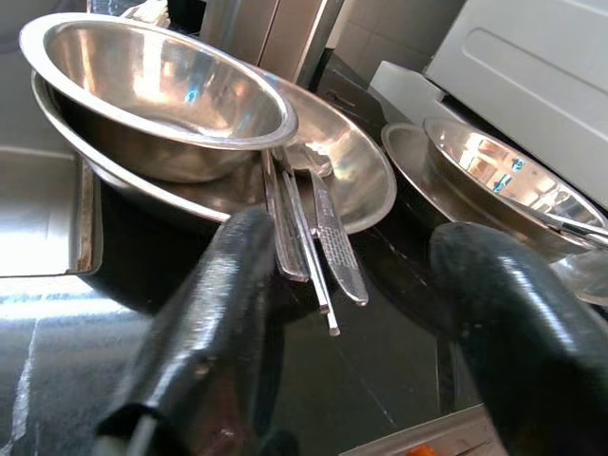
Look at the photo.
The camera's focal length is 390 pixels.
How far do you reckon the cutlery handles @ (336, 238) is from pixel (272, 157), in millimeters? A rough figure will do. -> 70mm.
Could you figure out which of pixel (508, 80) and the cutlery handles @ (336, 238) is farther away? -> Pixel (508, 80).
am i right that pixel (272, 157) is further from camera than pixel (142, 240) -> Yes.
